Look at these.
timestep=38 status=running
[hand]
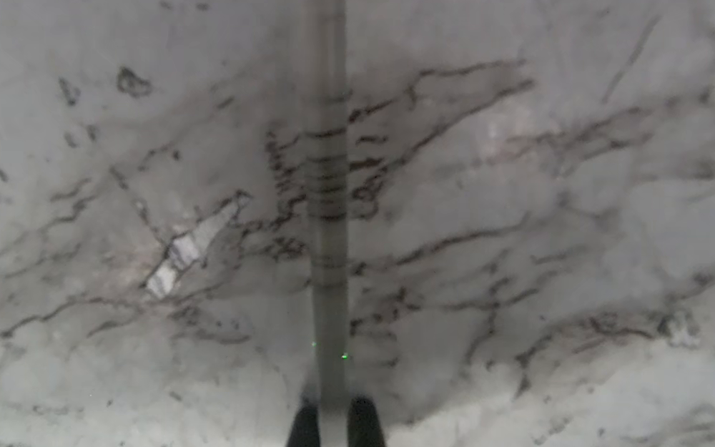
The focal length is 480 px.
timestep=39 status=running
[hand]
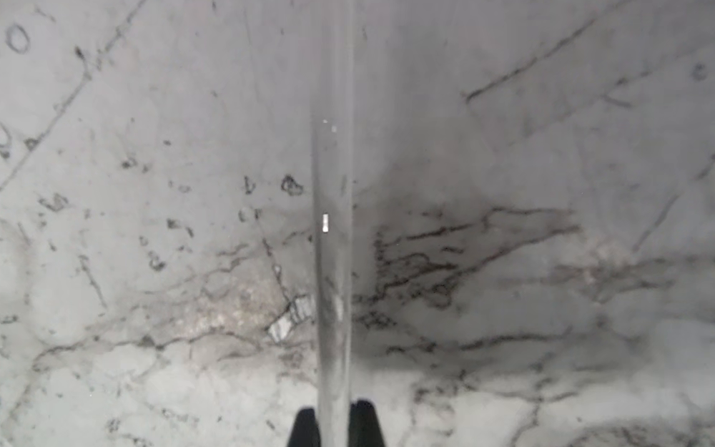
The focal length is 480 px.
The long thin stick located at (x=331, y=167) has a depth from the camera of 9.7cm.
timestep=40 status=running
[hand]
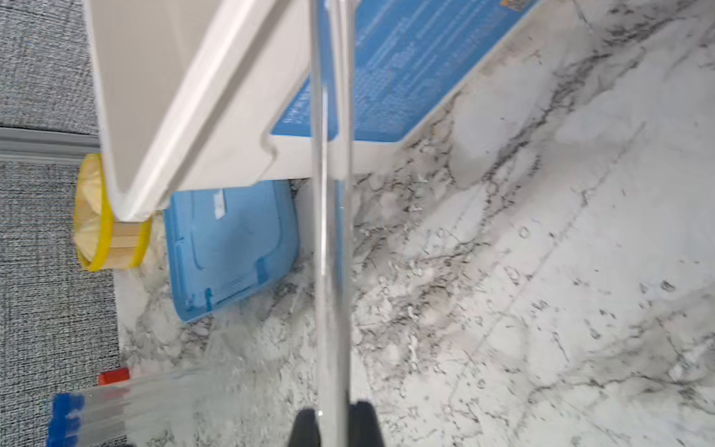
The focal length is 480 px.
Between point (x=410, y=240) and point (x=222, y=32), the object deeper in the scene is point (x=410, y=240).
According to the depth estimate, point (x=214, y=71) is 15.7cm from the camera.
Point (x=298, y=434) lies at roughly 8.8cm from the camera.
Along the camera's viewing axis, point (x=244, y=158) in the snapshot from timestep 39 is 9.8cm out.
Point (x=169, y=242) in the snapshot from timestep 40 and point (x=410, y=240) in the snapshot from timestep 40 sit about 36.6cm from each other.
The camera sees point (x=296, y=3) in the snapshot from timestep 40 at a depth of 16.0cm.
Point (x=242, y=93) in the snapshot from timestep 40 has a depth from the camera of 18.6cm.
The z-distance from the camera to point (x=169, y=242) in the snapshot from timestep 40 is 57.4cm.
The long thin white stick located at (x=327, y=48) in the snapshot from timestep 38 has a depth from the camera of 6.3cm.
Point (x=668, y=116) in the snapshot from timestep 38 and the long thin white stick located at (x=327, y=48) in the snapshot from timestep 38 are 5.0cm apart.
